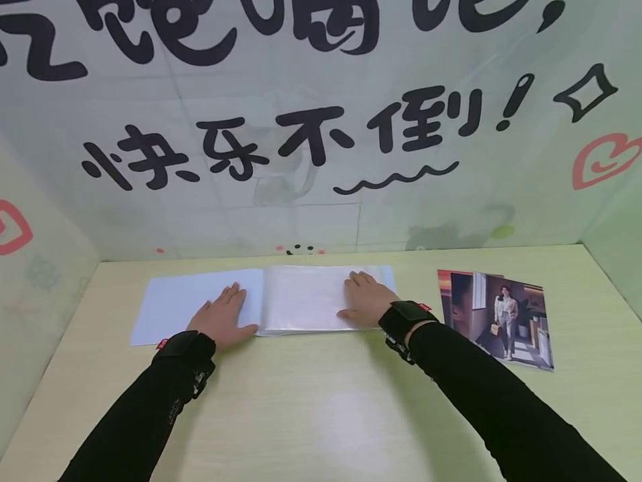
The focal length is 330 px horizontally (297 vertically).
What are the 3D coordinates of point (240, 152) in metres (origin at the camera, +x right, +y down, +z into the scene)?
(-0.119, -0.144, 0.489)

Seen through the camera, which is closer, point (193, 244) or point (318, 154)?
point (318, 154)

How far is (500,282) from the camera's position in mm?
640

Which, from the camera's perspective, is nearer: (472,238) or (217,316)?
(217,316)

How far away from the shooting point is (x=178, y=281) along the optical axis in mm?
621

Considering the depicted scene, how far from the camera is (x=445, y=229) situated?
65.1cm

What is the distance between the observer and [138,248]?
644mm

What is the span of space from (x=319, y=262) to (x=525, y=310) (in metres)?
0.394

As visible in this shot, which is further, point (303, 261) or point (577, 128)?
point (303, 261)

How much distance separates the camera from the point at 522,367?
0.523m

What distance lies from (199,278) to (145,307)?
10.6cm

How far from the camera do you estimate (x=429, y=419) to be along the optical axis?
1.585 feet

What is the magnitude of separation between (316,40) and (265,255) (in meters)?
0.436

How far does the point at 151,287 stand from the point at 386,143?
1.646ft

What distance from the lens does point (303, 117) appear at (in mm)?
458

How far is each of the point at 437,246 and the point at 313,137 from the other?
14.90 inches

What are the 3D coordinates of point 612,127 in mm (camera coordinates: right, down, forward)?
(420, -181, 468)

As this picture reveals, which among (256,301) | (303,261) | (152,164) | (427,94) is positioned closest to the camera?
(427,94)

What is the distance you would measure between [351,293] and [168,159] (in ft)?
1.211

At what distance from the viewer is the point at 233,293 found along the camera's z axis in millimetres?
600

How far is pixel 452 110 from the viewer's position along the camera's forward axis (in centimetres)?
45.6

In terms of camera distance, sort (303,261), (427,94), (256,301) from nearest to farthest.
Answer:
1. (427,94)
2. (256,301)
3. (303,261)

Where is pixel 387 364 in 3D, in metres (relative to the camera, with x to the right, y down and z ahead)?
(0.109, 0.223, 0.541)
